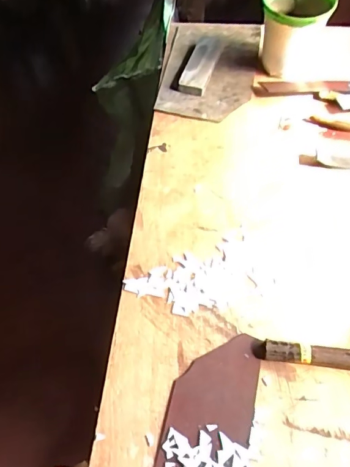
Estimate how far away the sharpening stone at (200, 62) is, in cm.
82.0
